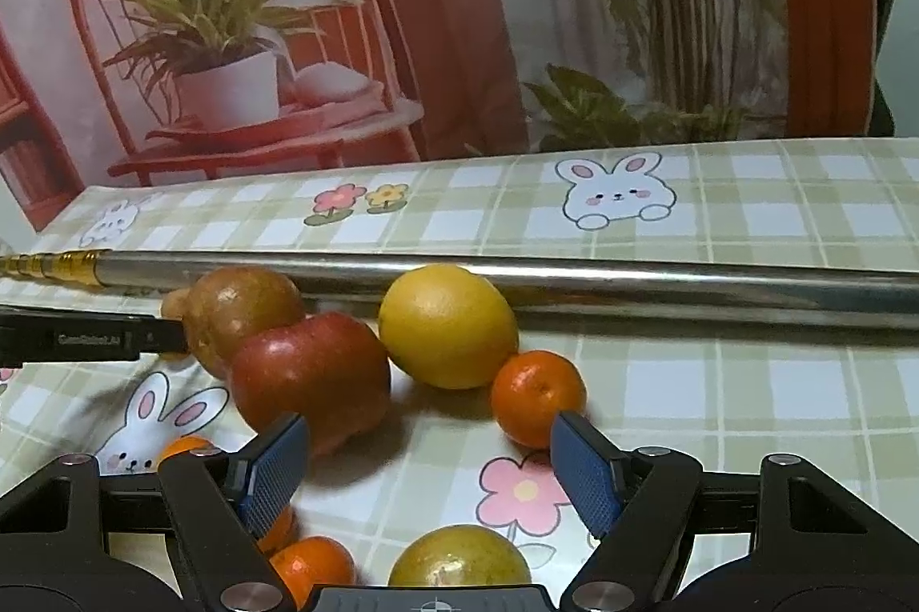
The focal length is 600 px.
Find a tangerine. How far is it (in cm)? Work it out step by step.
Pixel: (539, 398)
Edge pixels: (504, 432), (568, 360)
Apparent size = sqrt((568 - 504)**2 + (432 - 360)**2) = 96 px
Actual size ~ 3.8 cm
Distance = focal length * actual size / apparent size = 600 * 3.8 / 96 = 23.8 cm
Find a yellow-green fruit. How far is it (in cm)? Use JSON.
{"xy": [461, 558], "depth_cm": 17.2}
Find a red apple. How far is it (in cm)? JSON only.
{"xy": [313, 384], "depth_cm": 23.4}
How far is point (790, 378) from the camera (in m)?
0.227
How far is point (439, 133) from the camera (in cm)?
65.3
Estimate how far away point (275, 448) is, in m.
0.111
